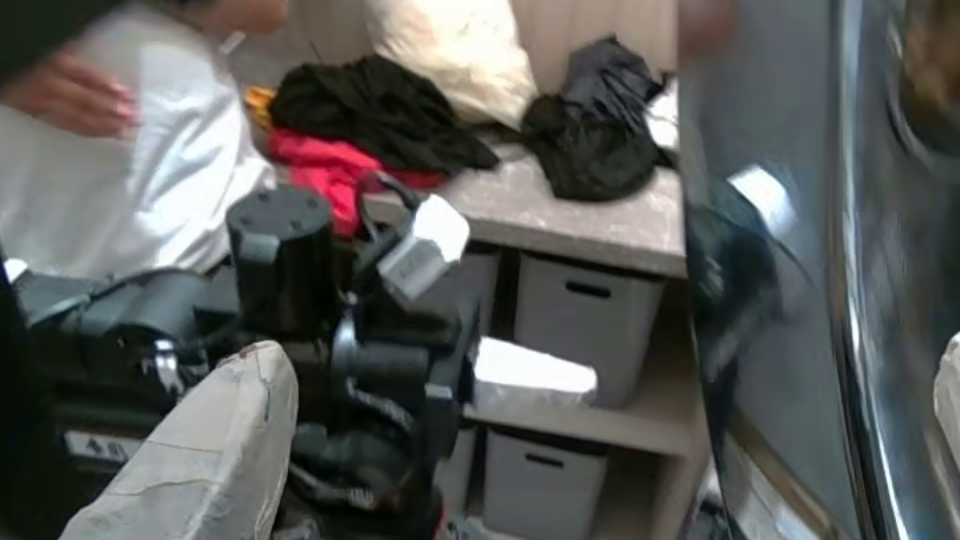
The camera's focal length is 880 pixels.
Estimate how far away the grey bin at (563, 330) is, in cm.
149.7
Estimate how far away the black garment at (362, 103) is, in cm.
131.8
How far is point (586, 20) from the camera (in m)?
1.58
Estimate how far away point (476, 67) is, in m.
1.43
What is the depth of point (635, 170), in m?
1.42
